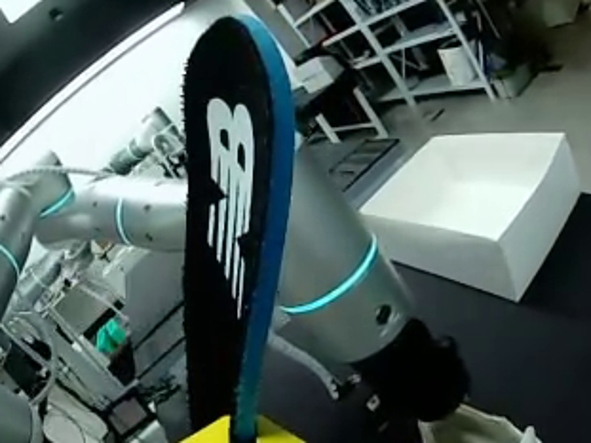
Depth check: which is nearer the camera, the spot at pixel 52,42 or the spot at pixel 436,438?
spot at pixel 436,438
Depth check: which is nearer the camera, the spot at pixel 348,78 or the spot at pixel 175,402?
spot at pixel 175,402
Depth check: which is nearer the camera, the spot at pixel 111,61 or the spot at pixel 504,35?
spot at pixel 504,35
Using depth, how far is the spot at pixel 504,35 from the spot at pixel 175,402, in meters?
3.7
